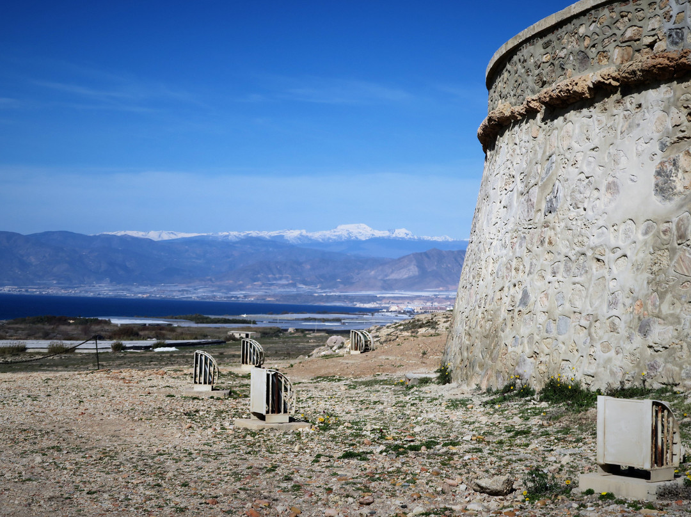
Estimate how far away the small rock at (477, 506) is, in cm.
632.4
